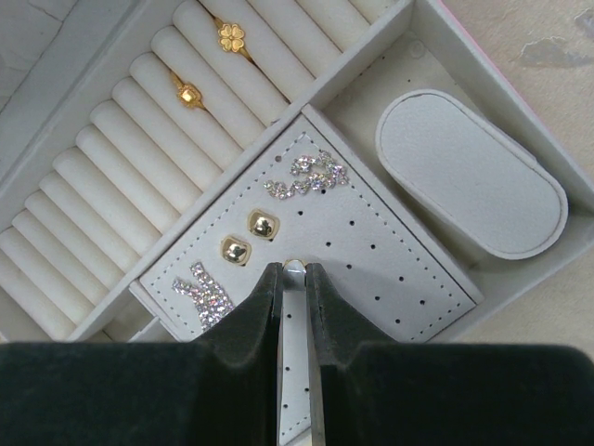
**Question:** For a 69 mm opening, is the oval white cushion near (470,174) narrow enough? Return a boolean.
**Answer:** True

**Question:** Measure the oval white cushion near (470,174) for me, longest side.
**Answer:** 71 mm.

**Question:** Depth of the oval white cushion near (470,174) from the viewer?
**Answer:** 133 mm.

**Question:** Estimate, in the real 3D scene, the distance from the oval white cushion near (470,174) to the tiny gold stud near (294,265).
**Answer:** 71 mm.

